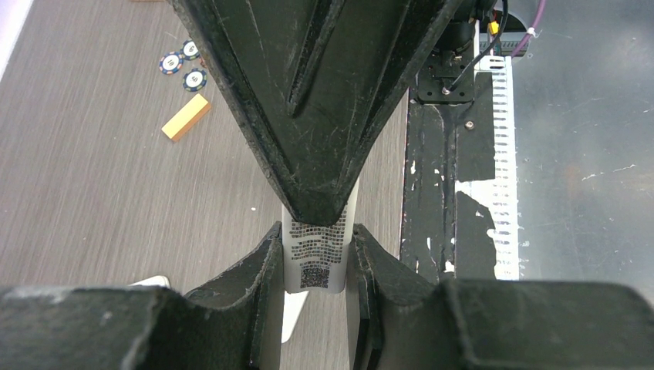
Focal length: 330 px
I need the actual distance from the point at (170,33) to the point at (584,205), not the on-screen one. Report lengths in cm.
=> 63.8 cm
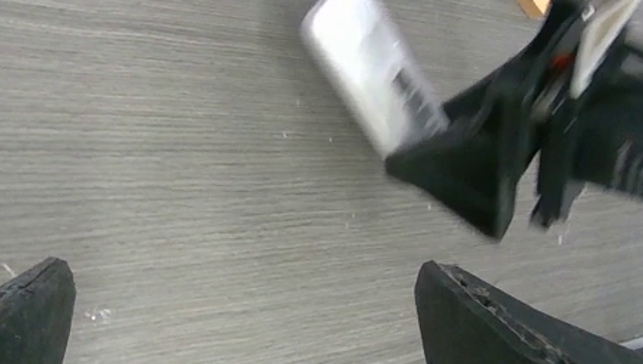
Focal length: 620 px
I need the actual distance from the point at (298,208) to the point at (66,222), not the on-screen one. Report lengths in cm.
=> 13.7 cm
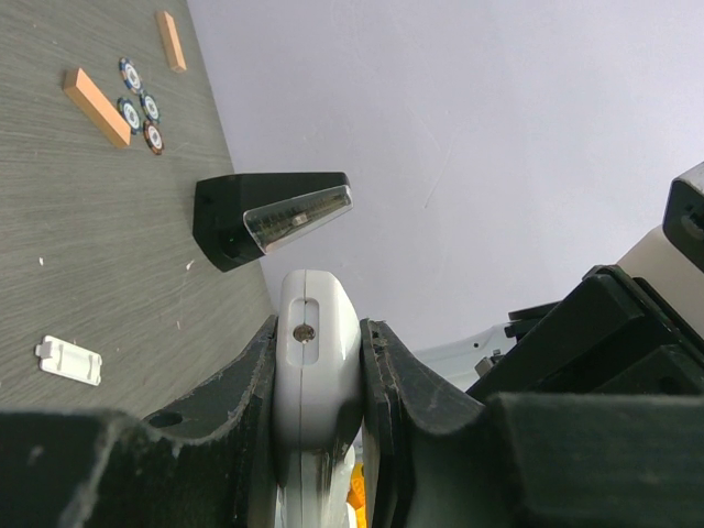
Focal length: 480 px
I need the actual distance from the point at (255,74) to the point at (413,140), not the on-screen one. Report lengths in cm.
=> 29.9 cm
